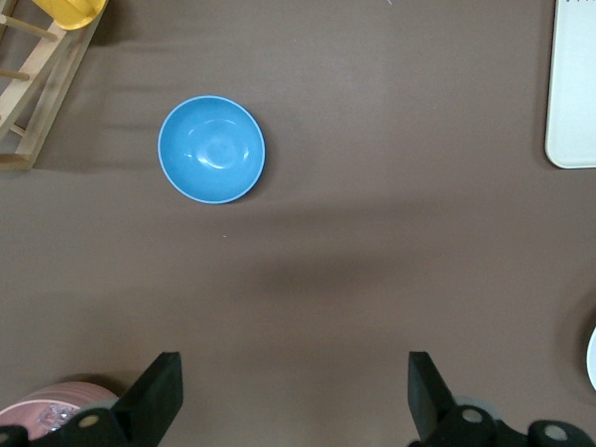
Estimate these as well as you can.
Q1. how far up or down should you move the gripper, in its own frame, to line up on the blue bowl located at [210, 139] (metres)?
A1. 0.133 up

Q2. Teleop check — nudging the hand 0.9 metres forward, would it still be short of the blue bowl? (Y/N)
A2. N

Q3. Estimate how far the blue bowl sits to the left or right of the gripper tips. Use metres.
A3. 0.138 to the left

